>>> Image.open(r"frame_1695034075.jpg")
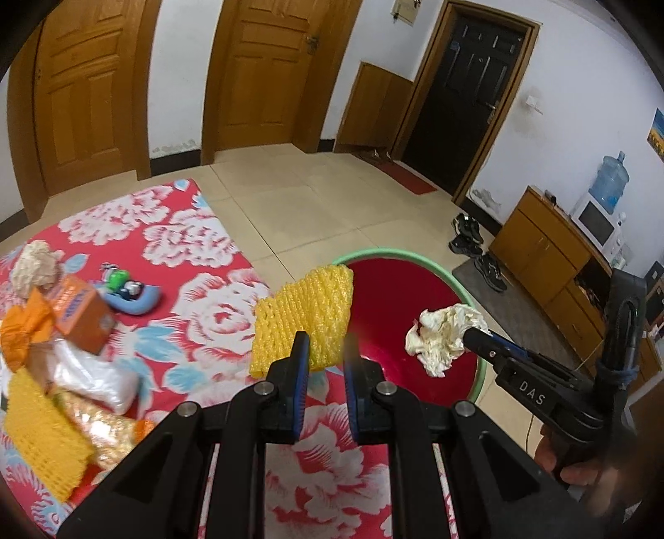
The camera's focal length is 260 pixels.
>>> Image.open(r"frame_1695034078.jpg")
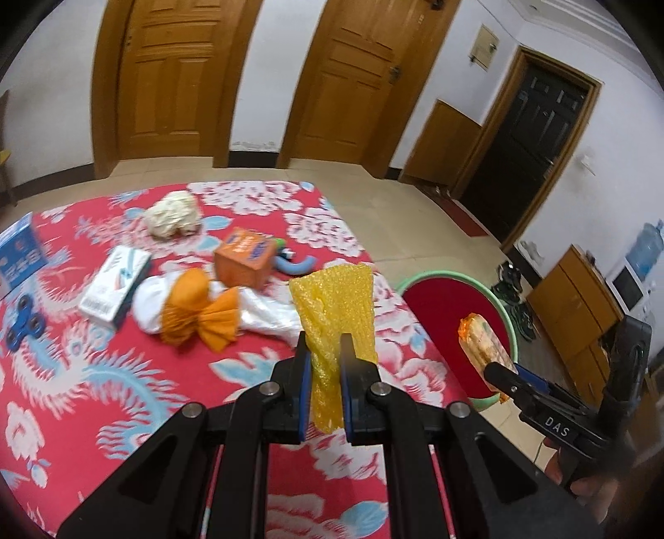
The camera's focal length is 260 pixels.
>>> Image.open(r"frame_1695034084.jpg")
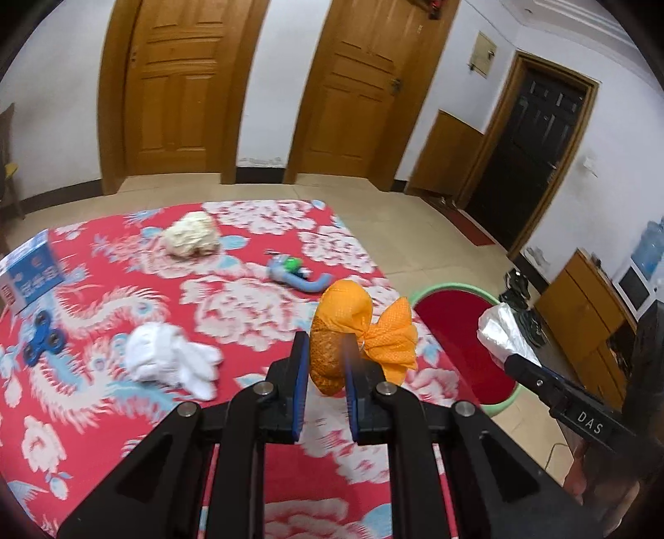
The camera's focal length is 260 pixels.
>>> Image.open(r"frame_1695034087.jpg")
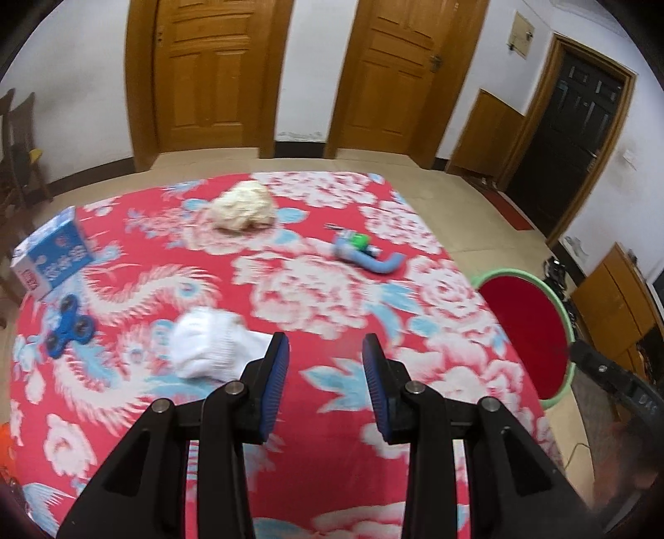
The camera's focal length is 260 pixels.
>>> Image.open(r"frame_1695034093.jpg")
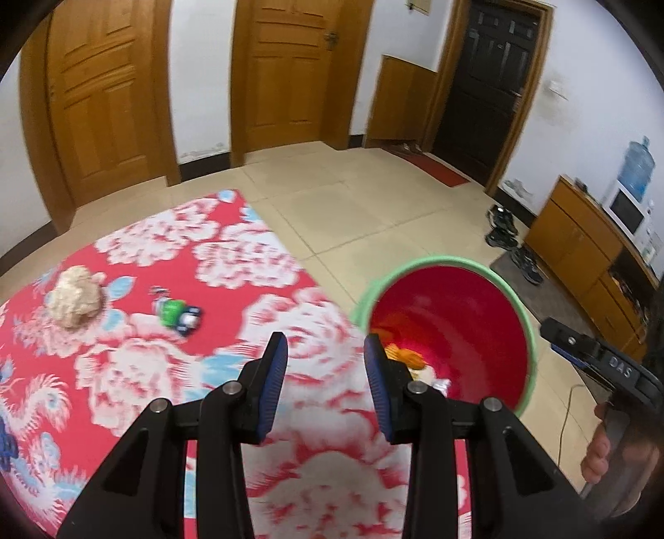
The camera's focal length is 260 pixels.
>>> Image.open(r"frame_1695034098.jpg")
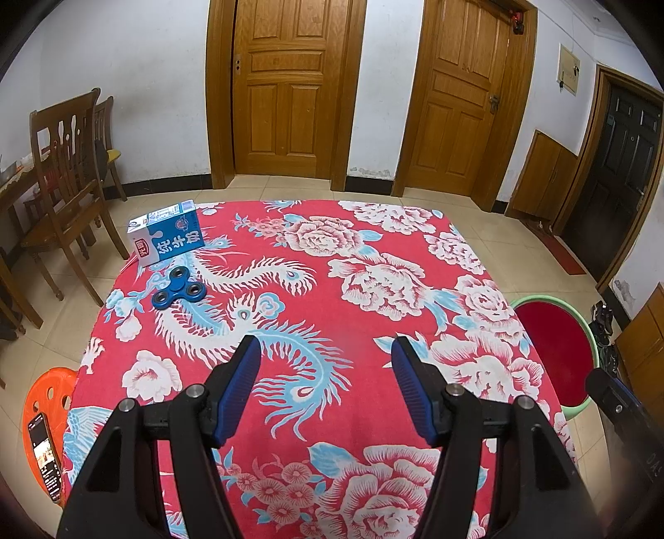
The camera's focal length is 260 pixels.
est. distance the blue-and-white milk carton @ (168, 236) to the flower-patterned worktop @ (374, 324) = 11.7in
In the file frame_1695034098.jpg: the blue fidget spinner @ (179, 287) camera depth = 10.7in
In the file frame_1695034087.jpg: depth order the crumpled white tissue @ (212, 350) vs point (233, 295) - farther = point (233, 295)
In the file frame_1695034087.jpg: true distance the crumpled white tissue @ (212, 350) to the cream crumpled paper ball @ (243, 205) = 6.1in
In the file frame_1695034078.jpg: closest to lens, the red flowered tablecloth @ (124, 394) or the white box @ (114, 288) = the red flowered tablecloth
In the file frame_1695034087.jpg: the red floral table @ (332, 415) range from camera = 6.5in
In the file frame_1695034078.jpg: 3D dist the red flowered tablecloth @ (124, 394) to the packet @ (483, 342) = 12.0in
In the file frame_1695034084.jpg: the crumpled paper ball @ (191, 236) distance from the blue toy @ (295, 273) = 5.2in
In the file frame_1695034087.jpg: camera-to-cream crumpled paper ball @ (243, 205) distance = 9.7in
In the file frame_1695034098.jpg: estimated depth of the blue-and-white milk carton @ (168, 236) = 12.0in
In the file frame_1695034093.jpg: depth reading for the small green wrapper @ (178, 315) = 7.2in
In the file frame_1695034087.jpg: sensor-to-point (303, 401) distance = 6.7in
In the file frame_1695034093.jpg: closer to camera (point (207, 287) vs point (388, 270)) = point (207, 287)
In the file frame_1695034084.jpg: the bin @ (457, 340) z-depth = 19.1in
